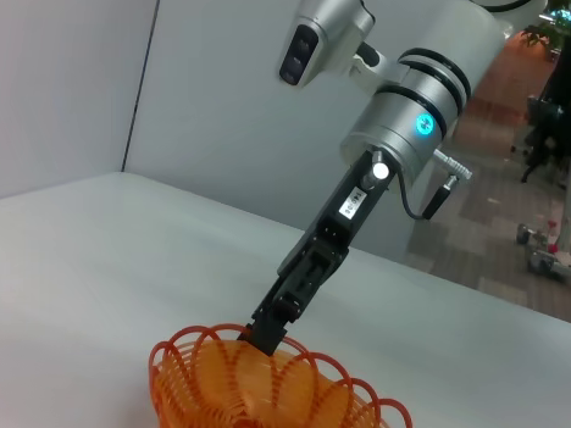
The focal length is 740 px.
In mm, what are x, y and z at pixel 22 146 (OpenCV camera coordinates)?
(-246, -63, 704)

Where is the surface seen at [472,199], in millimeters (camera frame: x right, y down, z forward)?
(1125, -88, 4474)

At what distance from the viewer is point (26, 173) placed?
2.382ft

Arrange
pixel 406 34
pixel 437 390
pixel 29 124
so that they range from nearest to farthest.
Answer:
pixel 437 390 < pixel 29 124 < pixel 406 34

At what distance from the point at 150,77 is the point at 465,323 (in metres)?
0.462

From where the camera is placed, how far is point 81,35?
734 millimetres

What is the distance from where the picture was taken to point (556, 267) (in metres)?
3.618

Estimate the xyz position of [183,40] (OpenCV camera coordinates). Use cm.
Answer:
(-11.8, -20.1, 87.1)

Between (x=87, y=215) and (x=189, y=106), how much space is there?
0.719 ft

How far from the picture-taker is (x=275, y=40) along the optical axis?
852 mm

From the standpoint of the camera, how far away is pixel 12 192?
2.349 ft

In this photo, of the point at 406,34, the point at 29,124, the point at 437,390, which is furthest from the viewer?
the point at 406,34

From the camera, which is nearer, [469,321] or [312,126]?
[469,321]

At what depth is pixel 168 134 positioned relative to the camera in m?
0.904

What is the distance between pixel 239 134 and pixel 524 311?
1.246 feet

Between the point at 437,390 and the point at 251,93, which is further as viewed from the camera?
the point at 251,93

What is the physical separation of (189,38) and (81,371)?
0.516m

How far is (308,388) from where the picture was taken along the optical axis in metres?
0.421

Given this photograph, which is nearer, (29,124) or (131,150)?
(29,124)

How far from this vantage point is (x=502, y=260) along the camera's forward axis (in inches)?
131.82

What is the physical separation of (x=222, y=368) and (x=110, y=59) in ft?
1.585

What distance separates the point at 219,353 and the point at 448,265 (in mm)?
2695

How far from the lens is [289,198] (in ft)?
2.945
